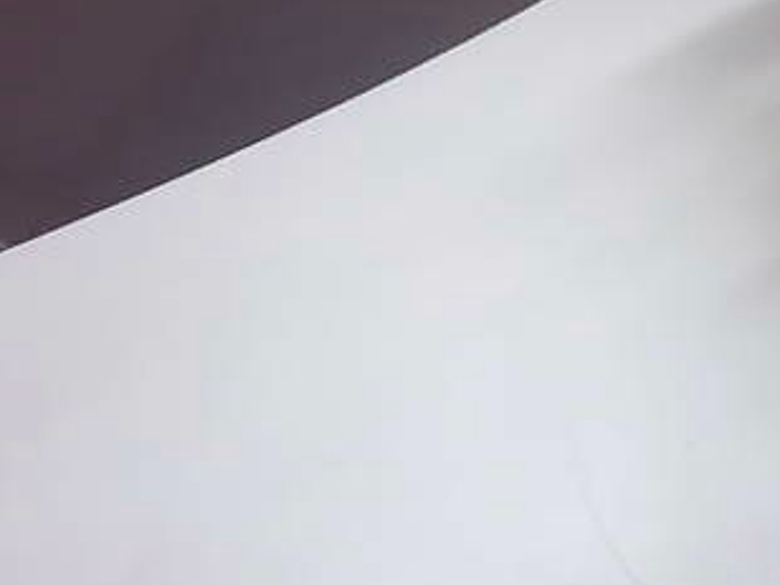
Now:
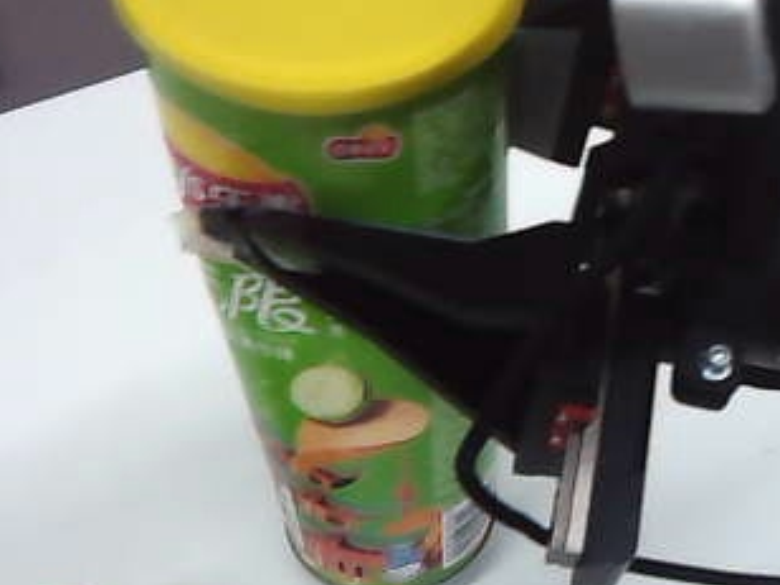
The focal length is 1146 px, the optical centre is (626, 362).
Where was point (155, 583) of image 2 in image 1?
out of view
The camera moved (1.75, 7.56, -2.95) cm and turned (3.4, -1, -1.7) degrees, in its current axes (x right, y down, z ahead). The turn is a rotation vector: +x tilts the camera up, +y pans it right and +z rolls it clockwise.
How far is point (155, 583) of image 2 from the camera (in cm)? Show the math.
Match in image 1: out of view, so can't triangulate
Estimated depth ≈ 36.6 cm
